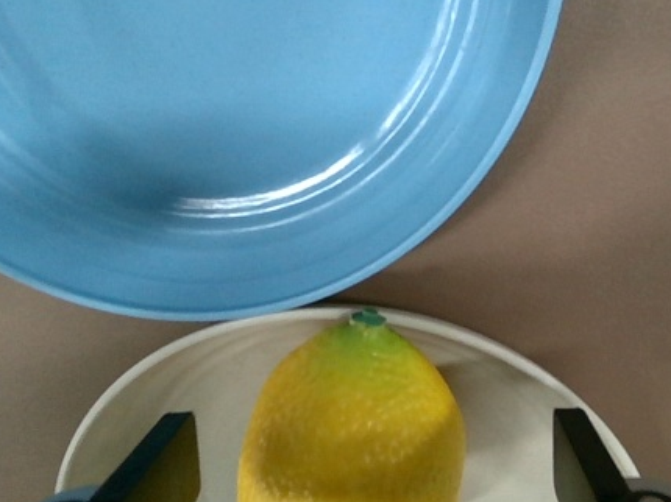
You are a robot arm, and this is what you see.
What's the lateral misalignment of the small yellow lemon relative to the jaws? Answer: Left: 0.5 centimetres.
